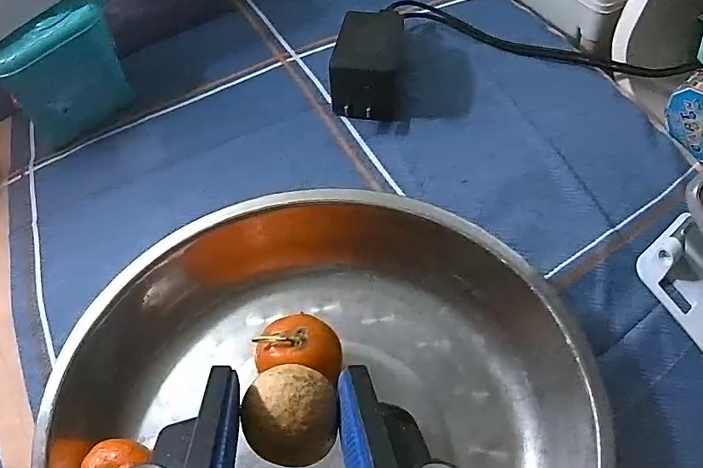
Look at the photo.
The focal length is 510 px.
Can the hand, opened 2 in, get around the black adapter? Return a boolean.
True
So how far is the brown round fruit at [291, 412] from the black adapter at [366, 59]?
8.7 in.
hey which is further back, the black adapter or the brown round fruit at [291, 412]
The black adapter.
